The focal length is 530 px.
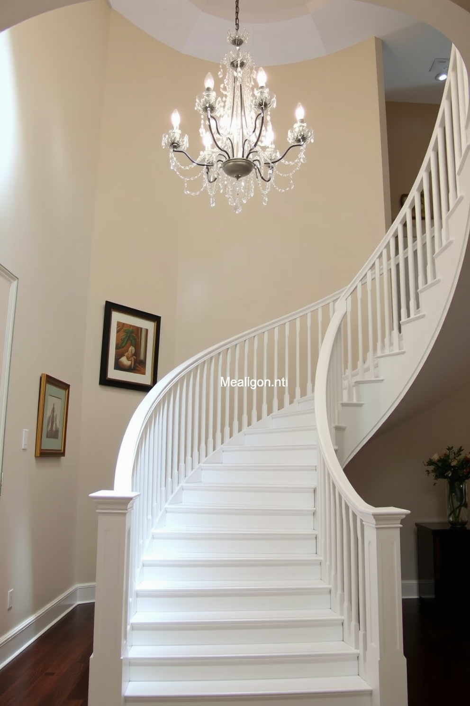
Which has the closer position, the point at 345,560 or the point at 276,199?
the point at 345,560

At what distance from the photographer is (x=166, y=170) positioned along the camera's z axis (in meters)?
5.76

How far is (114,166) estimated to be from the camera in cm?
537

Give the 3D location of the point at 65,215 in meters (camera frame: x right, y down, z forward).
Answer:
(-1.39, -1.13, 4.39)

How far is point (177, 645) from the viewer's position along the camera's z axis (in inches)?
112

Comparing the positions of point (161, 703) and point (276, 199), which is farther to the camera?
point (276, 199)

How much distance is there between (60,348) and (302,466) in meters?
2.11

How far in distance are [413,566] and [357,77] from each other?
17.3 ft

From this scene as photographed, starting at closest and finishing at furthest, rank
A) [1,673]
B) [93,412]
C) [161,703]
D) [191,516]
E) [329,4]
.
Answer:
[161,703]
[1,673]
[191,516]
[93,412]
[329,4]

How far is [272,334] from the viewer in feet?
18.5

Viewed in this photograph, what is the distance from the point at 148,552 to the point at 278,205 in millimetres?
4022

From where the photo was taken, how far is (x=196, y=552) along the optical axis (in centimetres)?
350

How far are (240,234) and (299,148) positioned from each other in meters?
1.18

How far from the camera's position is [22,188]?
3520 millimetres

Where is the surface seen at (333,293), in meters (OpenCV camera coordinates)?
(0.91, -0.54, 4.93)

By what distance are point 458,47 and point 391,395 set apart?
2387 mm

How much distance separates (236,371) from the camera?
15.0ft

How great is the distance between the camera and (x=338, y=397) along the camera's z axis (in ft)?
13.4

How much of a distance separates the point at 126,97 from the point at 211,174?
2436mm

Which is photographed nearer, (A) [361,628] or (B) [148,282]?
(A) [361,628]

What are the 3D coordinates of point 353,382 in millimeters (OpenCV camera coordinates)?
(981, 242, 4430)

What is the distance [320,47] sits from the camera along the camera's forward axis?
20.2 ft

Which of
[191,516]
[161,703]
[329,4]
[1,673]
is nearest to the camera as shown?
[161,703]
